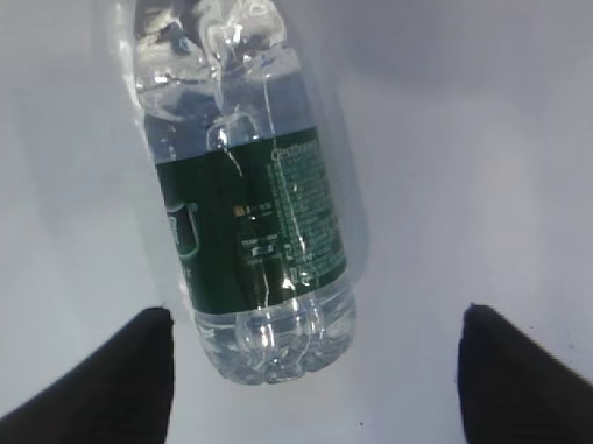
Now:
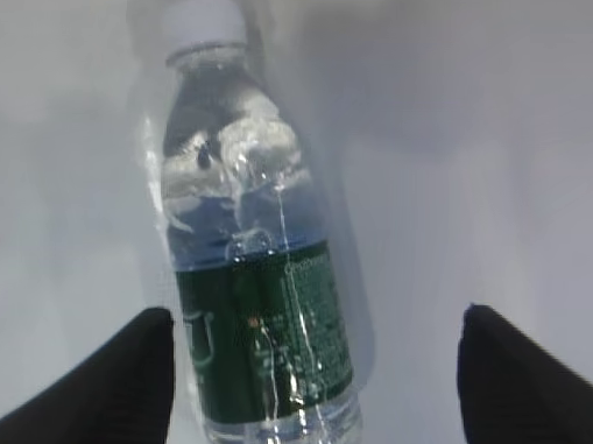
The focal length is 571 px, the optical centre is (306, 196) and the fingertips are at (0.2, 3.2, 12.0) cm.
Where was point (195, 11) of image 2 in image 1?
out of view
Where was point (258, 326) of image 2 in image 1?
[244, 215]
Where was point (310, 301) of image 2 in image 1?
[299, 189]
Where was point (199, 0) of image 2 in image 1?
out of view
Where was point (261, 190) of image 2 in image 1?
[243, 71]
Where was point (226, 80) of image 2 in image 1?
out of view
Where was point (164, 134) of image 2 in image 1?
[135, 14]
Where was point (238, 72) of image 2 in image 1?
out of view
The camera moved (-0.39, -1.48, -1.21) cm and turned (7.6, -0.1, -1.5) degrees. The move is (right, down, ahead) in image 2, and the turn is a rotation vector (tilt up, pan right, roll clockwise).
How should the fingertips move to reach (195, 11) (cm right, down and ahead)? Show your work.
Match in image 1: out of view, so can't triangulate
Depth by eye ≈ 23.4 cm
Right of the camera = (x - centre x) * depth / focal length = (195 - 306) * 23.4 / 571 = -4.5 cm
Down from the camera = (y - centre y) * depth / focal length = (11 - 196) * 23.4 / 571 = -7.6 cm
Offset = (right, down, depth) - fingertips = (-4.5, -7.6, 23.4) - (0.2, 3.2, 12.0) = (-4.7, -10.8, 11.4) cm
If I closed now, would that point be between the fingertips? no
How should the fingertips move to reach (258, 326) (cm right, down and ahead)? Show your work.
Match in image 1: (244, 215)
Lens distortion: small
With the camera's turn undone = (244, 215) rotated by (-7.6, 0.1, 1.5) degrees = (243, 290)
Disparity in y = 290 - 326 = -36 px
Pixels from centre = 290 - 196 = 94 px
Depth = (focal length * move down - pixels from centre * move ahead) / disparity = (571 * (-1.48) - 94 * (-1.21)) / (-36) = (-845.08 - (-113.74)) / (-36) = -731.34 / (-36) = 20.3 cm
Right of the camera = (x - centre x) * depth / focal length = (258 - 306) * 20.3 / 571 = -1.7 cm
Down from the camera = (y - centre y) * depth / focal length = (326 - 196) * 20.3 / 571 = 4.6 cm
Offset = (right, down, depth) - fingertips = (-1.7, 4.6, 20.3) - (0.2, 3.2, 12.0) = (-1.9, 1.4, 8.3) cm
If I closed now, would that point be between the fingertips? no
